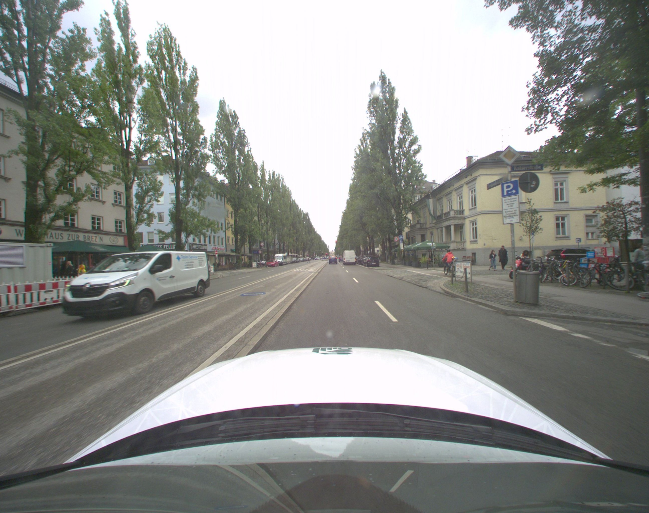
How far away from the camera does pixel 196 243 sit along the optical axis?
39.7 m

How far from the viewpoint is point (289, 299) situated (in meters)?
8.19

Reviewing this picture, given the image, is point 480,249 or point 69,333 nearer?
point 69,333

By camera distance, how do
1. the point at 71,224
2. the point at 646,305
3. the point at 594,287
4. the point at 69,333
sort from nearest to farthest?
the point at 69,333, the point at 646,305, the point at 594,287, the point at 71,224

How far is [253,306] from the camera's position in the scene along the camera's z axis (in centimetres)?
707

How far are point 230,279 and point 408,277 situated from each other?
44.8 ft

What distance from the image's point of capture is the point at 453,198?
32185 mm

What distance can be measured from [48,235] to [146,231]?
26058 mm

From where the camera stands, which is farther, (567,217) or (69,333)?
(567,217)

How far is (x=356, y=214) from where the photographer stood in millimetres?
57441

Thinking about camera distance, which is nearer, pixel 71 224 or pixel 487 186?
pixel 487 186

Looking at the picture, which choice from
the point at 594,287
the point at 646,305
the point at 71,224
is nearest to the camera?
the point at 646,305

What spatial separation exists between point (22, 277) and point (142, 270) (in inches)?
211

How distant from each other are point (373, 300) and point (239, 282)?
35.9 feet

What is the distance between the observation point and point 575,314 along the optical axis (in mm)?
5526

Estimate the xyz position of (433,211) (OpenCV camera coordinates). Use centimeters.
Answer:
(1351, -555, 3138)

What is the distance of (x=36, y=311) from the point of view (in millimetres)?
8941

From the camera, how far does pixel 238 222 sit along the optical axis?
136 ft

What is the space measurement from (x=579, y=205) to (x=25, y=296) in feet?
137

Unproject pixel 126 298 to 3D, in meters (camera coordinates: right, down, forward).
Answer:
(-5.86, 1.25, 7.03)

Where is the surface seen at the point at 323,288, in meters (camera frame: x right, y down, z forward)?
(-0.24, 1.57, 11.52)

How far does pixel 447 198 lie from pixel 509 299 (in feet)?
99.8

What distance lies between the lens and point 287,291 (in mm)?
10220
